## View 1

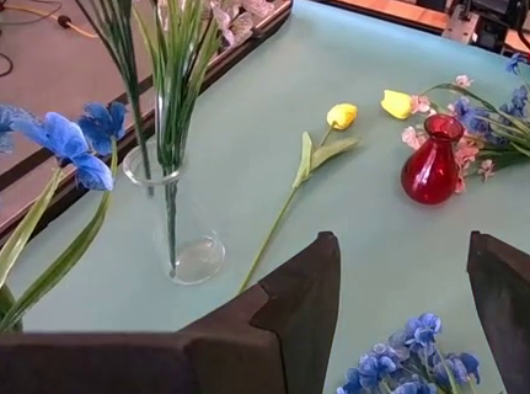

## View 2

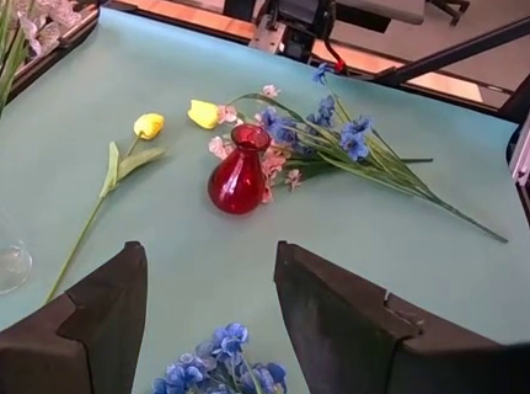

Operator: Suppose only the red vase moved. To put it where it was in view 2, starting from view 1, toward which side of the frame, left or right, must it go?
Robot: left
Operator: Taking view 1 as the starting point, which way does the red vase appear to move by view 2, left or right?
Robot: left
